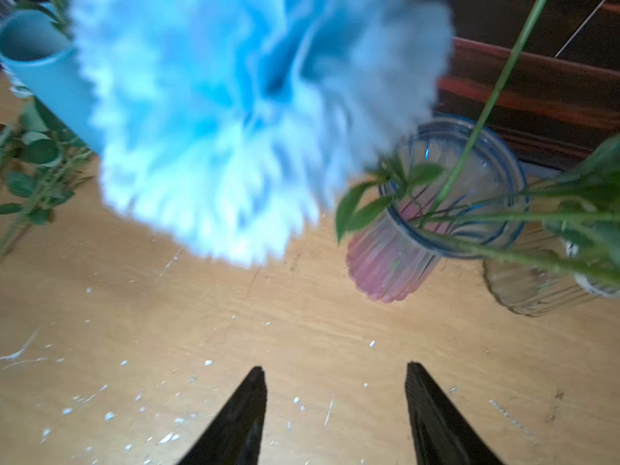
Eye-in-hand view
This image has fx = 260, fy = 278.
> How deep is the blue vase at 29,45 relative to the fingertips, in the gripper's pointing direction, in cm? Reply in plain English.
The forward distance from the fingertips along the approach axis to the blue vase at 29,45 is 19.5 centimeters.
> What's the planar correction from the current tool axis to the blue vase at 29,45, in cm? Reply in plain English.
In the gripper's frame, pointing the fingers straight at the blue vase at 29,45 calls for a shift of 25.5 centimeters to the left and 11.9 centimeters up.
